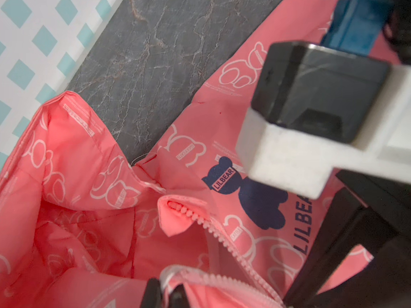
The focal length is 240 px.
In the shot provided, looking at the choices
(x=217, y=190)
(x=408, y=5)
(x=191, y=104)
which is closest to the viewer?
(x=408, y=5)

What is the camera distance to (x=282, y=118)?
86 mm

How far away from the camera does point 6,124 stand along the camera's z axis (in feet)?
1.00

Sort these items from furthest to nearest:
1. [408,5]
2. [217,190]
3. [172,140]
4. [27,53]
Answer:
1. [27,53]
2. [172,140]
3. [217,190]
4. [408,5]

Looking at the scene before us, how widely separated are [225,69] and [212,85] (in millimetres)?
25

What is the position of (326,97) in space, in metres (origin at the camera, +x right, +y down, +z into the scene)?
(0.037, -0.017, 0.085)

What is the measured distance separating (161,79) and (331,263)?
0.831 feet

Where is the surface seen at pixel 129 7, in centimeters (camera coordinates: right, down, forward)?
(-12.4, -22.1, 37.4)

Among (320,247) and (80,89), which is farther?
(80,89)

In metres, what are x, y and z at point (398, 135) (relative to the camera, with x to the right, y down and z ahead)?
(0.062, -0.006, 0.093)

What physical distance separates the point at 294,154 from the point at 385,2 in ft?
0.16

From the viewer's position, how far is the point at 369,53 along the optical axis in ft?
0.28

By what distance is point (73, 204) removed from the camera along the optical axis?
0.21m

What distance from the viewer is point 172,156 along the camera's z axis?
243mm

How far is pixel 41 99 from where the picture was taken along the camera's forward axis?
0.34 meters

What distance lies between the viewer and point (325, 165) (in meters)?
0.09

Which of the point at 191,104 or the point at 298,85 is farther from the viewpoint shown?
the point at 191,104

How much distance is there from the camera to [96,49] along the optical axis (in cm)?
35.0

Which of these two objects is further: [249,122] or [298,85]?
[249,122]

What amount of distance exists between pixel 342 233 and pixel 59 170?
0.22 m

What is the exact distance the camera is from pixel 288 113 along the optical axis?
8.5 cm

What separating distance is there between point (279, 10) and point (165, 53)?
0.14 meters
